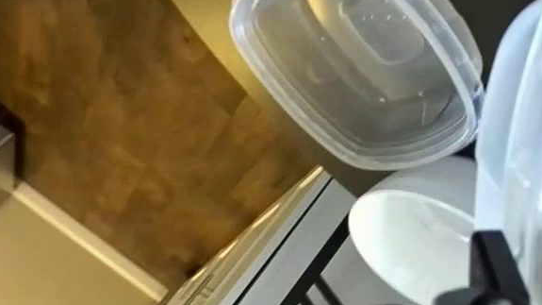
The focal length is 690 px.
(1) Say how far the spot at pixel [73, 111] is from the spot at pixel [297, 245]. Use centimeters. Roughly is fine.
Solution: 169 centimeters
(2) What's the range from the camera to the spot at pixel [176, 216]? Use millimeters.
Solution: 2935 millimeters
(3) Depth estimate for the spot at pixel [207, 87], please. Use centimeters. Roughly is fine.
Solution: 217 centimeters
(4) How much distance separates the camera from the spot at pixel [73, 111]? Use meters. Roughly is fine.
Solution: 2.79 meters
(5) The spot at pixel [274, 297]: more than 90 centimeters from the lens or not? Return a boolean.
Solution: True
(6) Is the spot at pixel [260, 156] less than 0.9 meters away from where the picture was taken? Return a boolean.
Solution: False
